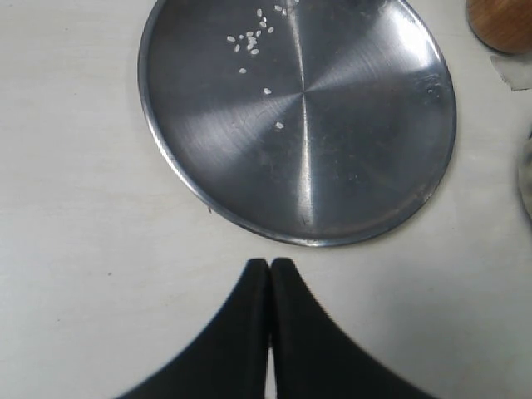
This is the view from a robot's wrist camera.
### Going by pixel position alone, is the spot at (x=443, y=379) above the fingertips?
no

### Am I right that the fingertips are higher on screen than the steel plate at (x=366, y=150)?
no

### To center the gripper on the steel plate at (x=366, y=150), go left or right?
right

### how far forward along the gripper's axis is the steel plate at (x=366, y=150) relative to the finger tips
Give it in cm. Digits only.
14.8

